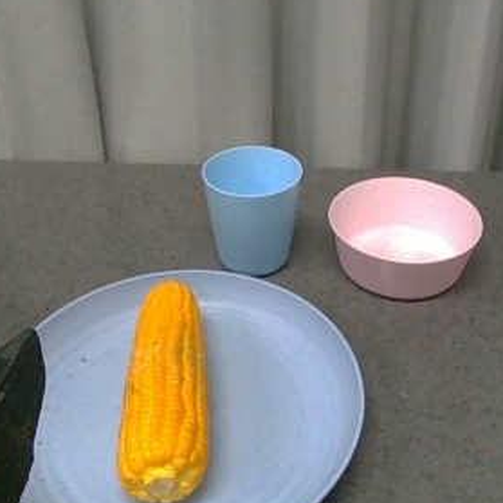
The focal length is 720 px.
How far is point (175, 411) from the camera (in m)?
0.390
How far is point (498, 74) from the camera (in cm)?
69.4
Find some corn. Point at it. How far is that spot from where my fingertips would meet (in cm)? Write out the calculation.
Where the fingertips would meet: at (322, 348), depth ≈ 10.0 cm
Corn: at (163, 438), depth ≈ 37.5 cm
Forward = object depth - fingertip depth = 37.5 - 10.0 = 27.5 cm
Right of the fingertips ≈ -6.2 cm
Down from the fingertips ≈ 10.9 cm
Straight-line distance = sqrt(forward^2 + right^2 + down^2) = sqrt(27.5^2 + (-6.2)^2 + 10.9^2) = 30.2 cm
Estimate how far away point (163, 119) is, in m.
0.714
